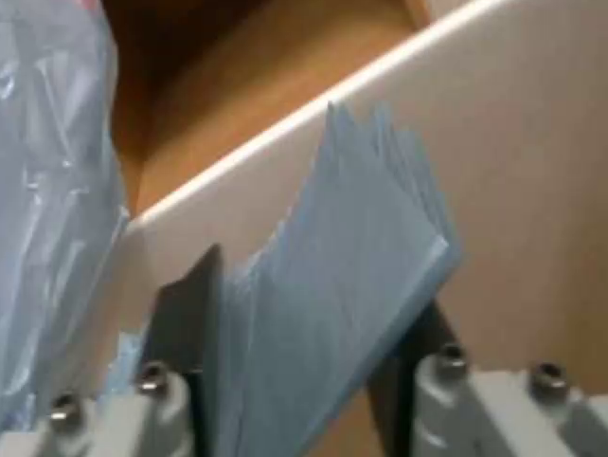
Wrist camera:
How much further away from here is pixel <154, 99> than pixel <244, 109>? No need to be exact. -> 13 centimetres
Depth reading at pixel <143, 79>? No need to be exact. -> 71 centimetres
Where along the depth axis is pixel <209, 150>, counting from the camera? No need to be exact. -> 57 centimetres
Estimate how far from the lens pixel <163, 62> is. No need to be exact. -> 73 centimetres
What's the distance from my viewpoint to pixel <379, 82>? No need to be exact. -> 19 centimetres
